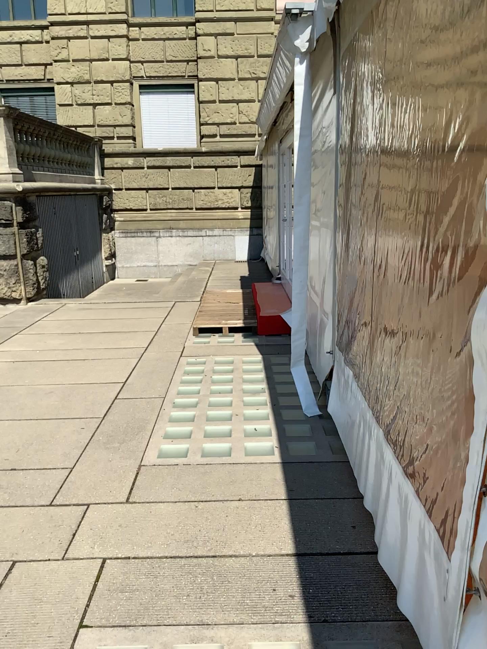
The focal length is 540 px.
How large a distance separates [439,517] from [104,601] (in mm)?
1339

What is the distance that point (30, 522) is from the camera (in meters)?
2.69

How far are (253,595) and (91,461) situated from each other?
1.52 meters

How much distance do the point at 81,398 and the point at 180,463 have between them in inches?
56.8

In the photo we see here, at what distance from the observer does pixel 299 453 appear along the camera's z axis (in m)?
3.36

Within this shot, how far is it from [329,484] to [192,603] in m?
1.12

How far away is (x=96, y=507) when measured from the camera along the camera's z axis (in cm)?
281

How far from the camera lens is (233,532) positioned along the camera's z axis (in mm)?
2553

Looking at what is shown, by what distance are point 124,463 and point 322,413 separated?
4.84ft

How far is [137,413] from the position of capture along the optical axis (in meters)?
4.03

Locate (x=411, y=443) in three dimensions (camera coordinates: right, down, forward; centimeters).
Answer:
(64, 48, 205)

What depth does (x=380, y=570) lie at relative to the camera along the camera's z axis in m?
2.28

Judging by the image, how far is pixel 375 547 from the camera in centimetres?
242

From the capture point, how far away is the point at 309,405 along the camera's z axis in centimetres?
408

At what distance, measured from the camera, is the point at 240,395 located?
4.40m

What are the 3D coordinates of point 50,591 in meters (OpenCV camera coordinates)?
(-0.78, 1.11, 2.20)

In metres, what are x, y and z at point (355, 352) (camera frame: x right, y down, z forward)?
(0.65, 0.20, 3.13)

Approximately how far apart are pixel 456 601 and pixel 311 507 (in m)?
1.39
